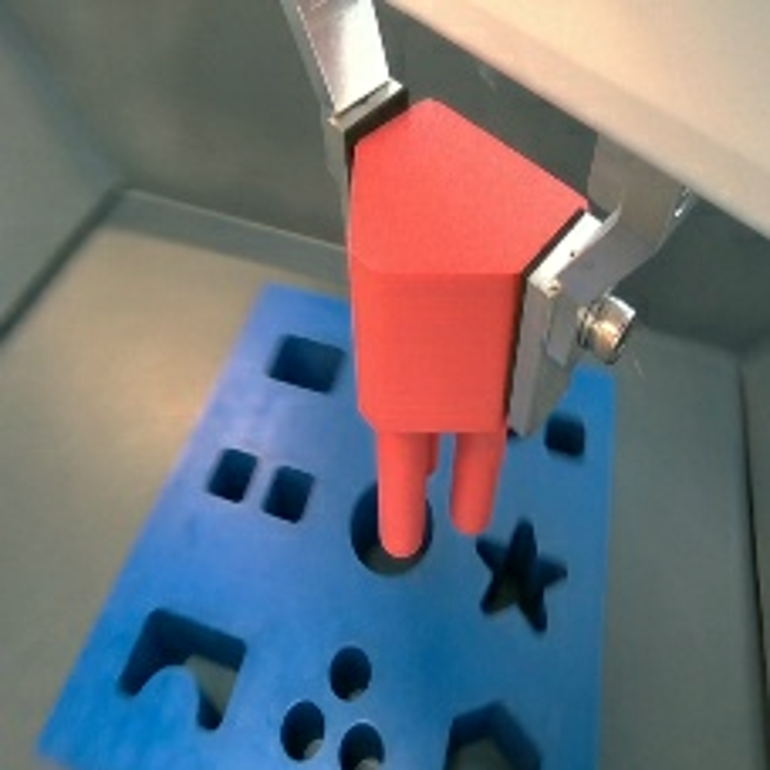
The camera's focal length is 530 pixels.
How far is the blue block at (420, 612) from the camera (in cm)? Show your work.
Physical span ≈ 22.4 cm
Opposite edges: (141, 537), (598, 660)
Span in pixels = √((598 - 141)² + (660 - 537)²) = 473 px
Distance = focal length × physical span / span in pixels = 530 × 22.4 / 473 = 25.1 cm
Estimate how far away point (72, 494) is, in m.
0.329
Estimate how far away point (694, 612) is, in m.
0.302
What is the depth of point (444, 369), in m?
0.122
